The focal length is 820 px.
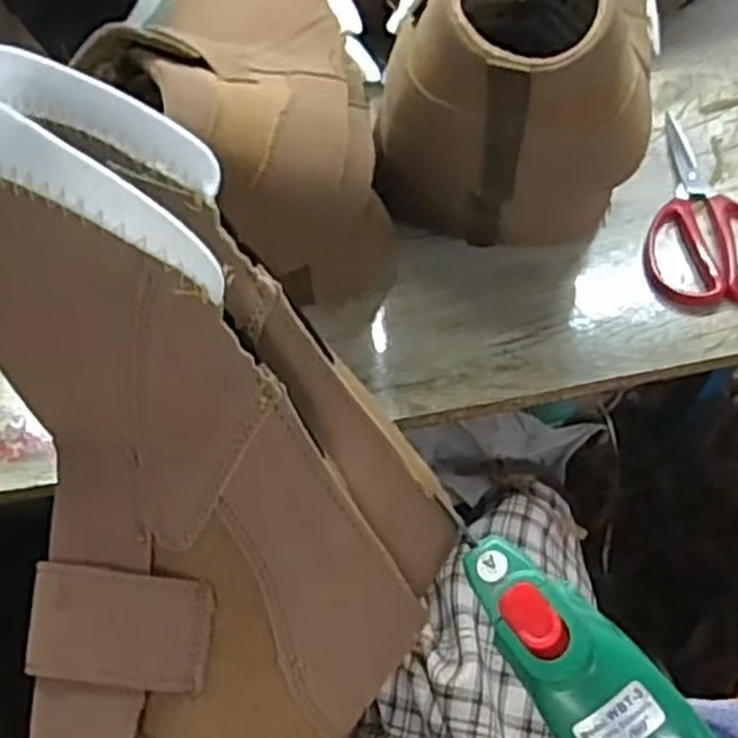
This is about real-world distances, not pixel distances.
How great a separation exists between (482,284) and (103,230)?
404 mm

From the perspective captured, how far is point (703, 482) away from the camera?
100.4cm

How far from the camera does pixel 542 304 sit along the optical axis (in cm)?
60.6

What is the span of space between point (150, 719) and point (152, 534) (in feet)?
0.20

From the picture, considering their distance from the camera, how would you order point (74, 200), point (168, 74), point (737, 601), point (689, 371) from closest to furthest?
point (74, 200) → point (168, 74) → point (689, 371) → point (737, 601)

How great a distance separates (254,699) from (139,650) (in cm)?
4.2

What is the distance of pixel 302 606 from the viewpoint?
0.25 m

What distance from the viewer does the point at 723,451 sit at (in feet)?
3.51

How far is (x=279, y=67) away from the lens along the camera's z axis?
0.52 meters

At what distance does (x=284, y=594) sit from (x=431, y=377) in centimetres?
32.6

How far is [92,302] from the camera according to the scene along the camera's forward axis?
0.26 meters

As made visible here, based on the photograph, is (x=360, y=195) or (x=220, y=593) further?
(x=360, y=195)

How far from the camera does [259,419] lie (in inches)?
10.11

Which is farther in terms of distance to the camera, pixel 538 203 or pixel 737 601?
pixel 737 601

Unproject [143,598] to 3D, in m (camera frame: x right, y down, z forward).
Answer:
(-0.074, 0.076, 0.266)

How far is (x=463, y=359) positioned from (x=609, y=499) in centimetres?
52.3

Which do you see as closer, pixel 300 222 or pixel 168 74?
pixel 168 74

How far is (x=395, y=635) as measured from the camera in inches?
10.47

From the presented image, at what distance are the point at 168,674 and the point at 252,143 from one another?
28.7cm

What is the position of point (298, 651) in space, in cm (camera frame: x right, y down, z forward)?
(-2.3, 9.0, 25.3)

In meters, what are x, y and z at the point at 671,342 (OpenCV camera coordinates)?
(0.214, -0.018, 0.585)

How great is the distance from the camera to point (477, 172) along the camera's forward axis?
19.22 inches

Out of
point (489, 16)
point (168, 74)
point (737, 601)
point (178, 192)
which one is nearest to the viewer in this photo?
point (178, 192)
